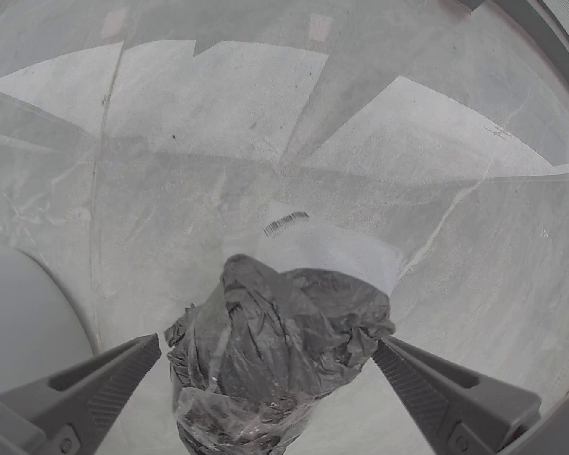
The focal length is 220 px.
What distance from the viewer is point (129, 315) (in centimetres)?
13.7

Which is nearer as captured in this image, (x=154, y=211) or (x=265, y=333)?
(x=265, y=333)

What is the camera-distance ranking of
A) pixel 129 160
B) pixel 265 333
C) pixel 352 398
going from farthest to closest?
pixel 352 398
pixel 129 160
pixel 265 333

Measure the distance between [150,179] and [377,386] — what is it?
250mm

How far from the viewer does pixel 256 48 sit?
130 mm

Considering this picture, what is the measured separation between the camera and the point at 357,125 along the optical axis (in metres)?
0.14

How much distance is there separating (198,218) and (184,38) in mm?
135

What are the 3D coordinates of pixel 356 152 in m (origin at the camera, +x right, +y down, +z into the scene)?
(0.050, -0.051, 0.146)

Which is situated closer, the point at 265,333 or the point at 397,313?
the point at 265,333

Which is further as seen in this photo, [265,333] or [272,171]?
[272,171]

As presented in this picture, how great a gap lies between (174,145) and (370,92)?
5.65 inches

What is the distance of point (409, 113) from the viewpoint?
0.481 ft

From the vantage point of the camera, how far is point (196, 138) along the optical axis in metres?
0.13

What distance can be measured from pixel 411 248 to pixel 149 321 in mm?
204

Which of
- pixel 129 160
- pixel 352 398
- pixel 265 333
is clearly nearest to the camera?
pixel 265 333

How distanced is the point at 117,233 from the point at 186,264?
0.06 meters

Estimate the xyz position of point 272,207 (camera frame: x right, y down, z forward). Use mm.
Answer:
(-8, -13, 143)

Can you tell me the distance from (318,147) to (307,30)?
0.307ft

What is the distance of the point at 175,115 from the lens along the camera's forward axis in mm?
129

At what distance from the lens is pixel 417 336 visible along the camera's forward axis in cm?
16.6

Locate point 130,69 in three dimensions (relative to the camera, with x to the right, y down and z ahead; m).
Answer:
(-0.111, -0.119, 0.119)

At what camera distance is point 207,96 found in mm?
131

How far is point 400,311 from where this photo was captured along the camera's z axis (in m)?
0.16
